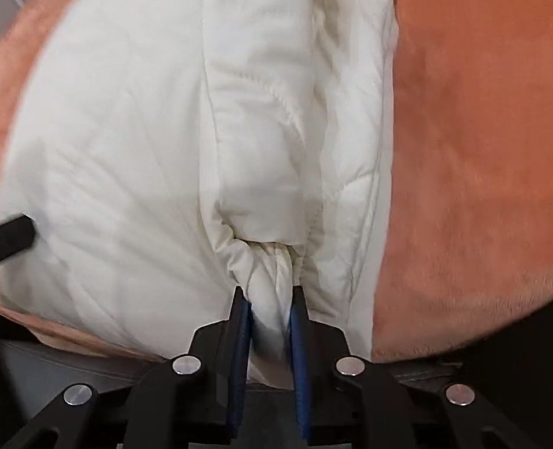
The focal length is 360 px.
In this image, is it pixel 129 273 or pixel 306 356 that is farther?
pixel 129 273

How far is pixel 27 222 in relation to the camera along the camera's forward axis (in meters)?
0.141

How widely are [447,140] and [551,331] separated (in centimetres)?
13.2

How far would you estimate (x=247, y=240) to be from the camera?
11.5 cm

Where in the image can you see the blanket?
(164, 105)

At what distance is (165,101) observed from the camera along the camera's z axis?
0.129 m

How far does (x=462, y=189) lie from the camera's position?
0.187m

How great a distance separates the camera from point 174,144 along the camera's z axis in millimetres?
125

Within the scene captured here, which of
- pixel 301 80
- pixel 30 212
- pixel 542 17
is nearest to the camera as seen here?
pixel 301 80

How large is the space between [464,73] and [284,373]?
0.229 meters

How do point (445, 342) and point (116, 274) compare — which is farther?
point (445, 342)

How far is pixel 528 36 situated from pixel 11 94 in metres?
0.661

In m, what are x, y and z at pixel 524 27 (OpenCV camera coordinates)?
(0.214, -0.163, 0.216)

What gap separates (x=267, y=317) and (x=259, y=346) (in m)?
0.011

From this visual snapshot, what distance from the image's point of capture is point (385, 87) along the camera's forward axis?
14.2 centimetres

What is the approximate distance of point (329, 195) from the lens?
13.2cm

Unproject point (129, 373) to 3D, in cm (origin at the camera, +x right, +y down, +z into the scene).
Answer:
(-11.4, 11.8, 24.7)

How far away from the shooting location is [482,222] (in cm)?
17.7
